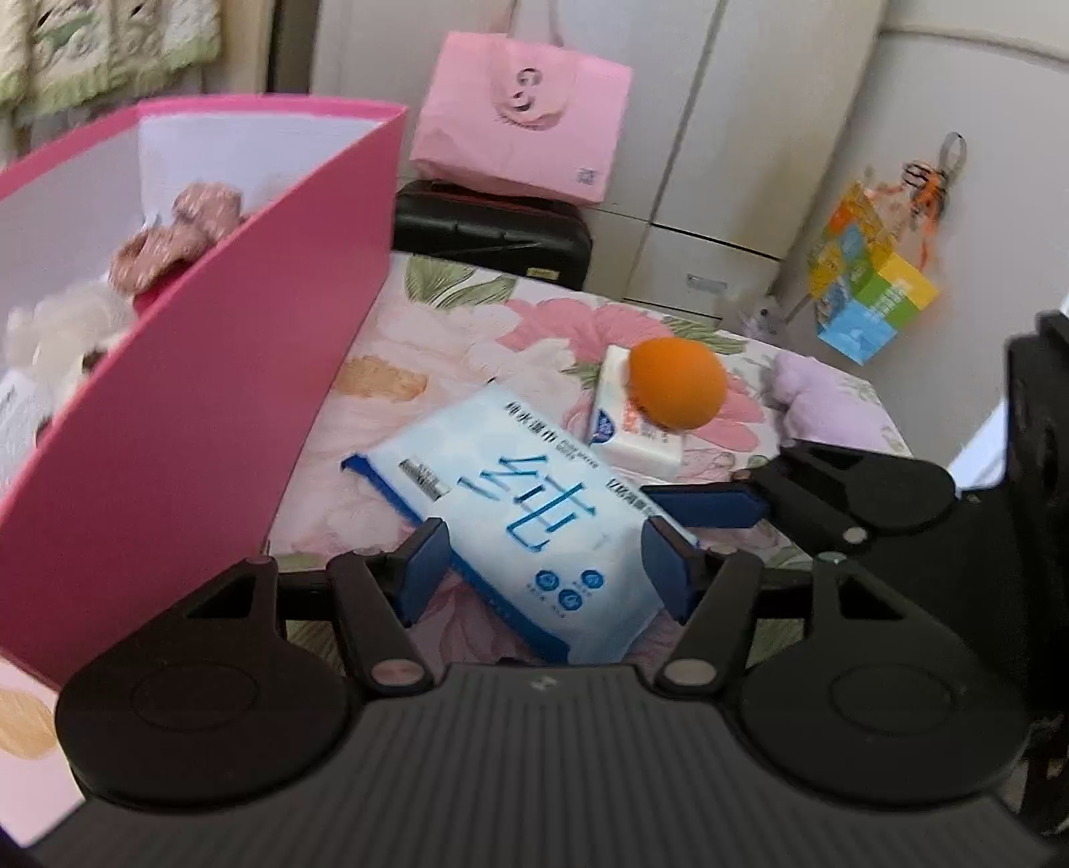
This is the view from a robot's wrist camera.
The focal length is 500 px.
1. Going from the orange sponge egg near (677, 381) to the colourful gift bag near (514, 119), what are the camera-frame left/right, up/down and forward/back distances?
0.100 m left, 0.445 m up and 0.474 m forward
2. can you tell me if the pink box near (158, 477) is down or up from the colourful gift bag near (514, 119) in the picture?
down
3. Would a finger opening of 0.031 m be too small for the orange sponge egg?
yes
4. Which side is the orange sponge egg on compared to the pink box near (158, 477) in the image, right or left?
right
5. To end up at the pink box near (158, 477), should the black case near (540, 239) be nudged left or right?
left
6. Which direction in the image, down or up, should the black case near (540, 239) be moved toward the orange sponge egg?
down
7. Is the black case near (540, 239) at a larger or smaller distance from the camera than the orange sponge egg? Say farther or closer.
farther
